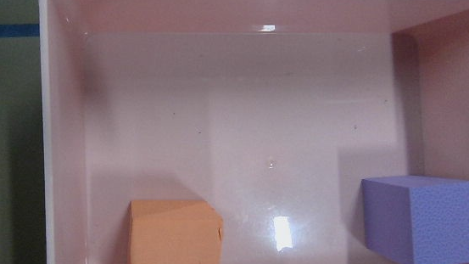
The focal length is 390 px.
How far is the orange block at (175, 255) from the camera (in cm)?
25.7
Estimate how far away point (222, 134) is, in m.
0.328
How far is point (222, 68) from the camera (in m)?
0.330
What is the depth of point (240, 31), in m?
0.333
